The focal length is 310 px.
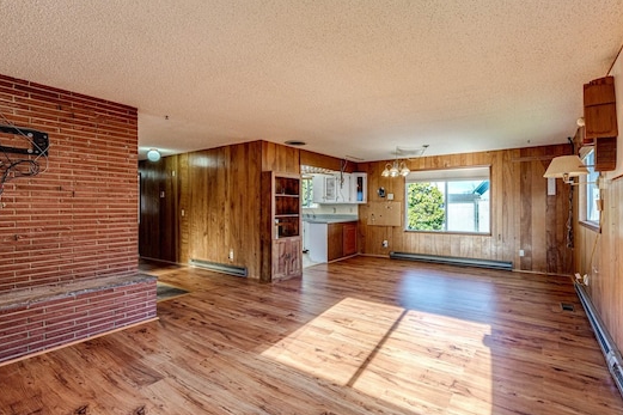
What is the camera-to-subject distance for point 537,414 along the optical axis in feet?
5.65

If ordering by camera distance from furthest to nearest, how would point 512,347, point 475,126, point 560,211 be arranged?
point 560,211 > point 475,126 > point 512,347

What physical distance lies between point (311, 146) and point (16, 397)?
16.2ft

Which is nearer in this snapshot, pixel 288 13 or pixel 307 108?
pixel 288 13

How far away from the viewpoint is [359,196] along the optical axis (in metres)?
7.66

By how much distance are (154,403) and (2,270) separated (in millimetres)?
2096

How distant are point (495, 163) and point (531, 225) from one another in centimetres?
136

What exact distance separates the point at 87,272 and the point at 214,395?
2.26 metres

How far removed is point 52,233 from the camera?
3233 millimetres

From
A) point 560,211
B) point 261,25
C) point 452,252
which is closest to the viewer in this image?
point 261,25

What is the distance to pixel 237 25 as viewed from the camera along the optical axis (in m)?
2.02

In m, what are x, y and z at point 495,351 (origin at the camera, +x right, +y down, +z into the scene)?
(1.59, 1.23, 2.52)

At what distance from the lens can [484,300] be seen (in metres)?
3.89

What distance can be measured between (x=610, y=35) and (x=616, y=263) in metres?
1.65

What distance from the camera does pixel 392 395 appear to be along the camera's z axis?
78.6 inches

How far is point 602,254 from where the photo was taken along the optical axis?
2.74 meters

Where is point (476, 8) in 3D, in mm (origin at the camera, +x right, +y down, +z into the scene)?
(962, -1148, 1739)

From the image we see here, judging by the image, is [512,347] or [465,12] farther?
[512,347]

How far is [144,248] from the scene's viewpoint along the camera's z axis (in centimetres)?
779

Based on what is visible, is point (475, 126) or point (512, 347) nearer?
point (512, 347)

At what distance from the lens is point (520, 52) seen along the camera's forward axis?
222cm

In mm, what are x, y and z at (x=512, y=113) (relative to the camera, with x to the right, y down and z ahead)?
(2467, -1154, 3620)

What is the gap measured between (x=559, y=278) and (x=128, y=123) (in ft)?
22.5
